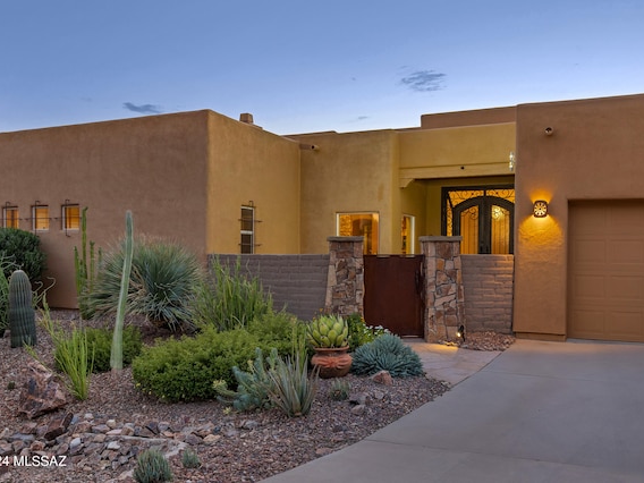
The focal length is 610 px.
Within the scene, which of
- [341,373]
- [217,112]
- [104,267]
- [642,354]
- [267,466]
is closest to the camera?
[267,466]

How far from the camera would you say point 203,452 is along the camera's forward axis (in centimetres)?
493

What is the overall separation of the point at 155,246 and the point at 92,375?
374cm

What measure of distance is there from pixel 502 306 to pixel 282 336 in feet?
16.1

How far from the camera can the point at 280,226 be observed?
15.8 m

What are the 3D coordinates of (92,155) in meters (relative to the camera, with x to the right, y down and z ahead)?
(-5.45, -2.03, 14.61)

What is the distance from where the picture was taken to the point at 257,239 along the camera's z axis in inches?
584

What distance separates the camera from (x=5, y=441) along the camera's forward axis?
5.81 m

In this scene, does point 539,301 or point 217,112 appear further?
point 217,112

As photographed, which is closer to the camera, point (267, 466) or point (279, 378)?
point (267, 466)

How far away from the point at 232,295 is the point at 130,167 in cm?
662

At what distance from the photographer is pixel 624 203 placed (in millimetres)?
10509

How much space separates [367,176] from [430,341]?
257 inches

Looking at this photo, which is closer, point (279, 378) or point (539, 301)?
point (279, 378)

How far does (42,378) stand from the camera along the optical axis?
6521 millimetres

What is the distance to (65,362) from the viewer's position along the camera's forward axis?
23.7 ft

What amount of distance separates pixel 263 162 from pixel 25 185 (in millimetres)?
6063

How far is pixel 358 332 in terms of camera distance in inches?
344

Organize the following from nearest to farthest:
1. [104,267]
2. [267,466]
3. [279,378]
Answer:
[267,466]
[279,378]
[104,267]

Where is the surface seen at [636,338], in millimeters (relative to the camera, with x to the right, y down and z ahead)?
(5389, 1660, 10397)

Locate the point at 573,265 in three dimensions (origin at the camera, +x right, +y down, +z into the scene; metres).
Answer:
(4.44, 0.43, 10.76)

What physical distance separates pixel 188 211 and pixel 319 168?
4.39 meters

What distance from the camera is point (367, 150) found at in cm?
1591
